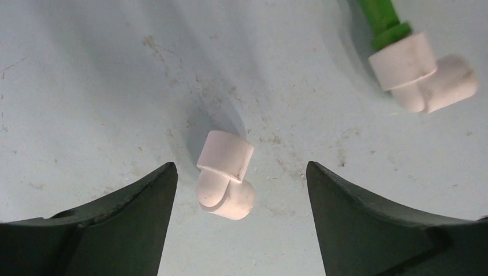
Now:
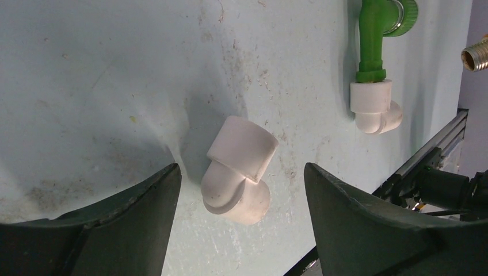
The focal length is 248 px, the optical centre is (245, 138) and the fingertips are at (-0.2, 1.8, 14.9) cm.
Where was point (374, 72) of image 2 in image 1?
[386, 33]
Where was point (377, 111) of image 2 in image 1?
[407, 81]
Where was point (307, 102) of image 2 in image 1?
[300, 99]
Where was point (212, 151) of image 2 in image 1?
[200, 161]
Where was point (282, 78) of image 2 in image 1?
[256, 87]
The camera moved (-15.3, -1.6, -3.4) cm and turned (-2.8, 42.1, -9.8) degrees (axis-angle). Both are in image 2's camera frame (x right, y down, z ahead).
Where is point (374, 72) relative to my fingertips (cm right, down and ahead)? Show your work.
Same point in image 1: (386, 33)
Lens distortion: small
With the camera's turn undone = (386, 33) rotated by (2.8, -42.1, 9.8) degrees = (206, 41)
Shift in x = 206 - 374 = -168 px
Pixels from centre = 206 - 245 = -39 px
Depth = (focal length * move right - pixels from centre * move ahead) / shift = (248 * (-15.3) - (-39) * (-3.4)) / (-168) = (-3794.4 - 132.6) / (-168) = -3927 / (-168) = 23.4 cm
Right of the camera = (x - centre x) * depth / focal length = (374 - 245) * 23.4 / 248 = 12.2 cm
Down from the camera = (y - centre y) * depth / focal length = (72 - 138) * 23.4 / 248 = -6.2 cm
Offset = (right, down, depth) - fingertips = (12.2, -6.2, 23.4) - (-0.2, 1.8, 14.9) = (12.4, -8.0, 8.5) cm
Between the fingers? no
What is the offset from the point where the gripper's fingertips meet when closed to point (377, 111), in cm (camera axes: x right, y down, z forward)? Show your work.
Same point in image 1: (407, 81)
Lens distortion: small
With the camera's turn undone = (407, 81) rotated by (2.8, -42.1, 9.8) degrees = (214, 88)
Shift in x = 214 - 377 = -163 px
Pixels from centre = 214 - 245 = -31 px
Depth = (focal length * move right - pixels from centre * move ahead) / shift = (248 * (-15.3) - (-31) * (-3.4)) / (-163) = (-3794.4 - 105.4) / (-163) = -3899.8 / (-163) = 23.9 cm
Right of the camera = (x - centre x) * depth / focal length = (377 - 245) * 23.9 / 248 = 12.7 cm
Down from the camera = (y - centre y) * depth / focal length = (111 - 138) * 23.9 / 248 = -2.6 cm
Offset = (right, down, depth) - fingertips = (12.7, -2.6, 23.9) - (-0.2, 1.8, 14.9) = (12.9, -4.4, 9.0) cm
Between the fingers? no
